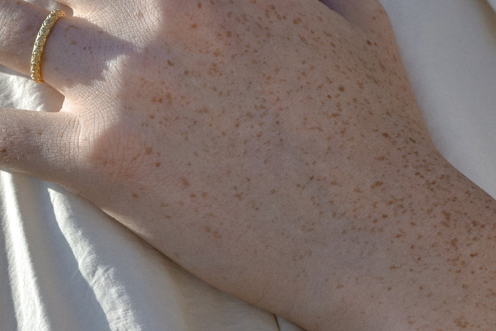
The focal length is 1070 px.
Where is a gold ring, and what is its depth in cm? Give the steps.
Location: (41, 44)
Edges: (31, 78), (53, 10)
Size in pixels = sqrt((53 - 31)^2 + (78 - 10)^2) = 71 px
True size: about 1.9 cm
Distance from the camera = focal length * true size / size in pixels = 1070 * 1.9 / 71 = 28.6 cm
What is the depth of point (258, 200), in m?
0.277
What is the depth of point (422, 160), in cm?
28.7
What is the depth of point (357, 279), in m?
0.275
